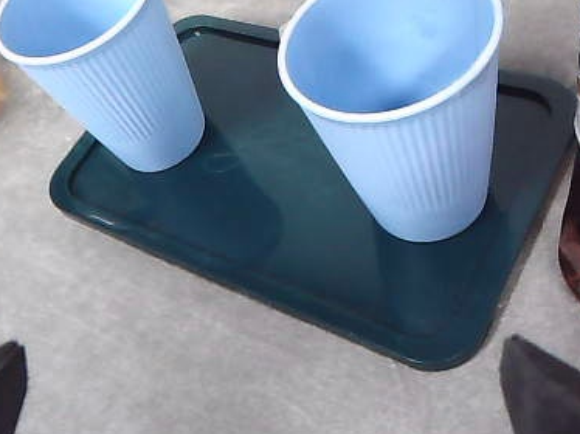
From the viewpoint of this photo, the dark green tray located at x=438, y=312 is 30.7 cm away.
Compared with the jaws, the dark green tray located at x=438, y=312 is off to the right.
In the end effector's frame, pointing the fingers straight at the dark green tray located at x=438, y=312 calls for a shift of 7.6 cm right and 8.8 cm down.
